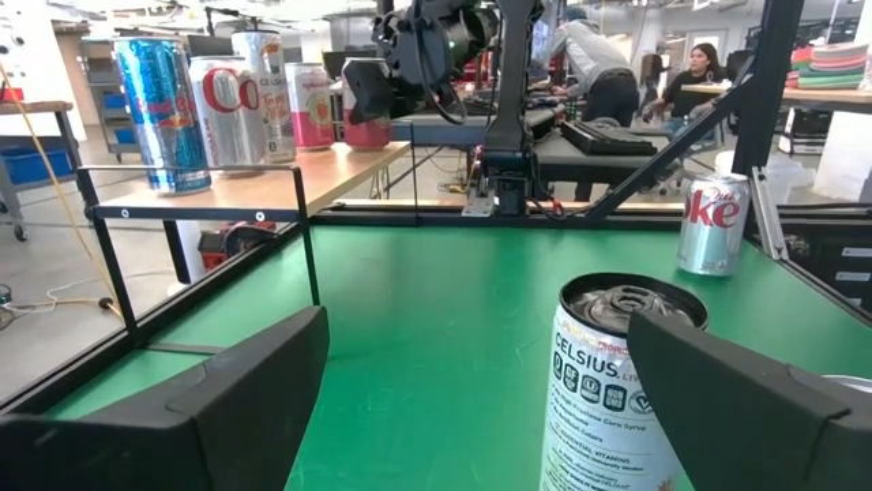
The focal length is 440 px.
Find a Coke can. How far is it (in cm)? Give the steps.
Pixel: (718, 192)
Endpoints: (706, 275), (721, 175)
Size in the image = sqrt((721 - 706)^2 + (275 - 175)^2) = 101 px
True size ≈ 12.2 cm
Depth = focal length * true size / size in the image = 440 * 12.2 / 101 = 53.1 cm
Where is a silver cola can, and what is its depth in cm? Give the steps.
Pixel: (222, 77)
Endpoints: (219, 56), (238, 164)
Size in the image = sqrt((238 - 219)^2 + (164 - 56)^2) = 110 px
True size ≈ 11.0 cm
Depth = focal length * true size / size in the image = 440 * 11.0 / 110 = 44.0 cm
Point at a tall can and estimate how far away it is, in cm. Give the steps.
Pixel: (150, 56)
Endpoints: (146, 39), (180, 193)
Size in the image = sqrt((180 - 146)^2 + (193 - 39)^2) = 158 px
True size ≈ 13.0 cm
Depth = focal length * true size / size in the image = 440 * 13.0 / 158 = 36.2 cm
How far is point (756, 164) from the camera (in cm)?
64.9
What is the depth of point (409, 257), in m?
0.635
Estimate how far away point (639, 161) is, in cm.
96.7
